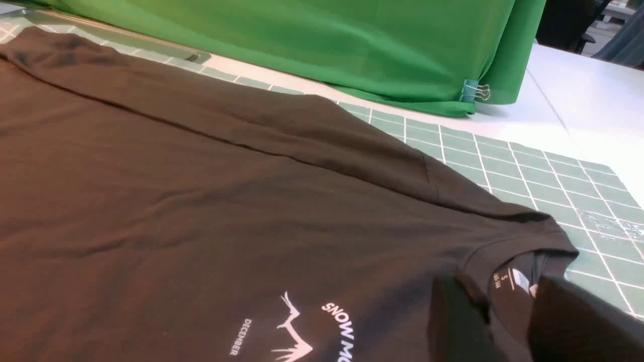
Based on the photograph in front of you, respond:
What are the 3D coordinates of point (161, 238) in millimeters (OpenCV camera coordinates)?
(-126, 36, 339)

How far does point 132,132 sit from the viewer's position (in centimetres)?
45.2

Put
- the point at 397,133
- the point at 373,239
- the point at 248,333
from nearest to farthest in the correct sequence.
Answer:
the point at 248,333, the point at 373,239, the point at 397,133

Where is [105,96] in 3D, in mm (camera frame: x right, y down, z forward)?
(-246, -102, 500)

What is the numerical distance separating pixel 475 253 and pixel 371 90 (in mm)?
342

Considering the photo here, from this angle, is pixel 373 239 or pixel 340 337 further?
pixel 373 239

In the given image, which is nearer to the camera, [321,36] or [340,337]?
[340,337]

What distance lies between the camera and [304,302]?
315 mm

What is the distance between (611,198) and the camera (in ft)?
1.76

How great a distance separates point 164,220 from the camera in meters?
0.35

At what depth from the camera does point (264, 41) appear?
669 mm

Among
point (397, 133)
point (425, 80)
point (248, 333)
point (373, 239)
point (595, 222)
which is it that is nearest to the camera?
point (248, 333)

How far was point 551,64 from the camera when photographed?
104.2 cm

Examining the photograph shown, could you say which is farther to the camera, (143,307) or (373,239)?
(373,239)

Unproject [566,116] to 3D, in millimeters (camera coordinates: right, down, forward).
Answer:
(386, -120, 754)

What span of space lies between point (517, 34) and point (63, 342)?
61.8 cm

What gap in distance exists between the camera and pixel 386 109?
635mm

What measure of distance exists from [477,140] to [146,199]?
42.3 centimetres

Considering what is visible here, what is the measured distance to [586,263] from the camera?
417 mm

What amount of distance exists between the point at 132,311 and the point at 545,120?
656 mm

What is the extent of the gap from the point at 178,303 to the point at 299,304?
0.08 m

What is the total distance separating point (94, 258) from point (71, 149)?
0.483 feet

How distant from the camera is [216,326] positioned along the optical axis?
0.28 m
